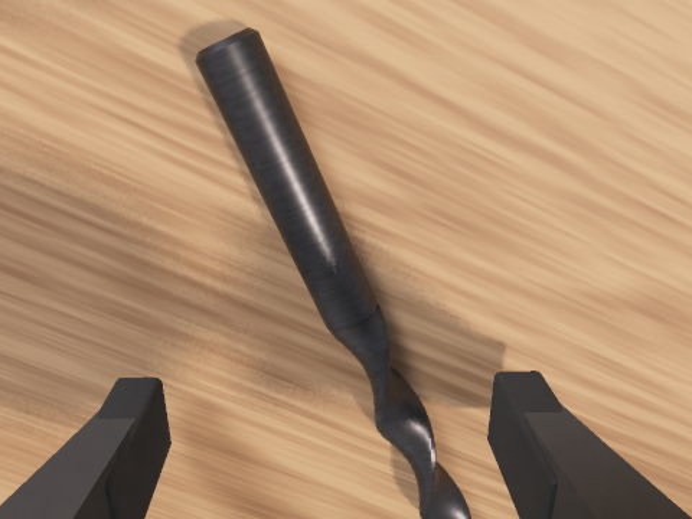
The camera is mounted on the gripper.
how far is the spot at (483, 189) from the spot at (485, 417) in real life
5.3 cm
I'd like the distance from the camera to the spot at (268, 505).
13.7 cm
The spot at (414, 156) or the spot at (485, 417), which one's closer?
The spot at (414, 156)
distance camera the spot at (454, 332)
11.7 cm
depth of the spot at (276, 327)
11.6 cm
